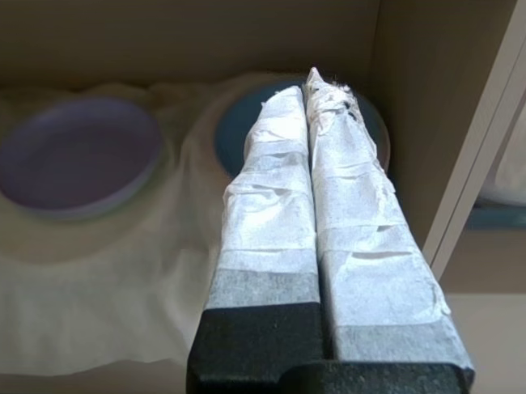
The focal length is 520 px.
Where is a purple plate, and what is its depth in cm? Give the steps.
Pixel: (78, 154)
Edges: (2, 194), (157, 122)
Apparent size = √((157 − 2)² + (194 − 122)²) = 171 px
Real size ≈ 18.9 cm
Depth = focal length × real size / apparent size = 520 × 18.9 / 171 = 57.5 cm
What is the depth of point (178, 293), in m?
0.55
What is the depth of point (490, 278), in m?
0.58
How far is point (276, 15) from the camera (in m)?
0.70
